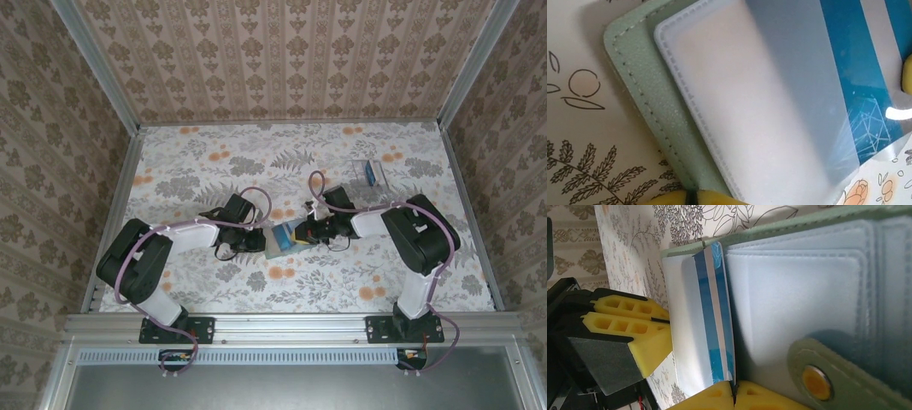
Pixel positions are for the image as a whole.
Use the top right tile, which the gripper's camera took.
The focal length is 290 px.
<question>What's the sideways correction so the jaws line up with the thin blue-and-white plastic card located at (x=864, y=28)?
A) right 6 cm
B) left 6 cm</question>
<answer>A)</answer>
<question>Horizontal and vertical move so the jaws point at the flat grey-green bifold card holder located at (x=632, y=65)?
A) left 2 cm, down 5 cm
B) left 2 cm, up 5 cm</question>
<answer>B)</answer>
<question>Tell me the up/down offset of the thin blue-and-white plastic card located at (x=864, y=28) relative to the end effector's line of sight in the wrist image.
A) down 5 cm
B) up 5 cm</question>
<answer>B)</answer>
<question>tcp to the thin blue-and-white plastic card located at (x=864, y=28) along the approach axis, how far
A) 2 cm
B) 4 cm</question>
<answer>B)</answer>
